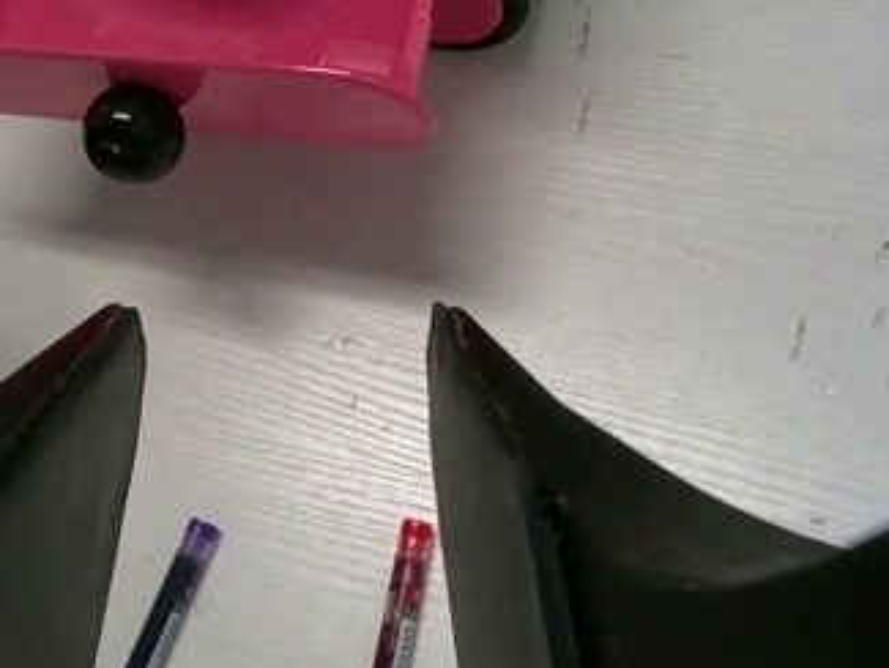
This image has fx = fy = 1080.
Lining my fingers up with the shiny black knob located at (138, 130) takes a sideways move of 50 millimeters left.
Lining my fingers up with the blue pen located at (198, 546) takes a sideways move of 36 millimeters left.
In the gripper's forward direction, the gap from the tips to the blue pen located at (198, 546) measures 51 millimeters.
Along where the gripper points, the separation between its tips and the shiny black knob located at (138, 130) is 134 millimeters.
